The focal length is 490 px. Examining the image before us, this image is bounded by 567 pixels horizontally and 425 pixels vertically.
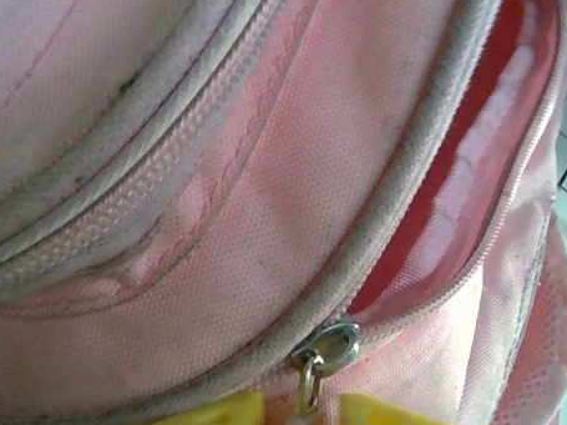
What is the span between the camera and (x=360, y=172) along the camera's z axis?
0.080m

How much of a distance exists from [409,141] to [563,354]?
14.3cm

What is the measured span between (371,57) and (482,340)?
87 millimetres

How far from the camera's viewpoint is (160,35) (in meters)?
0.076

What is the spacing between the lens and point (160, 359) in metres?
0.079

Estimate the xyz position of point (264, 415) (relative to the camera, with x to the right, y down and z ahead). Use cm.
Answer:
(-0.3, 3.4, 8.0)

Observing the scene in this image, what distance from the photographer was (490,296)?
14.3cm

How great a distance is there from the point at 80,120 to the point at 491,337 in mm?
117

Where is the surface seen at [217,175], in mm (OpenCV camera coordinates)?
(-10, -6, 79)

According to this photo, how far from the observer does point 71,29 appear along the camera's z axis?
0.252 ft

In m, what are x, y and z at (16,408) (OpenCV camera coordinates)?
(-0.046, 0.034, 0.083)

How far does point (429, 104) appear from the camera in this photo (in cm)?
8.1

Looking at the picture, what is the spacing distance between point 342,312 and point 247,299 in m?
0.017

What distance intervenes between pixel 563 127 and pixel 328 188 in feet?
1.887

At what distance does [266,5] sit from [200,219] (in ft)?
0.114

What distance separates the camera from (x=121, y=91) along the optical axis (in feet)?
0.245

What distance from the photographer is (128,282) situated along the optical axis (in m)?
0.079

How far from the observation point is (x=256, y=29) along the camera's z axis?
0.255ft
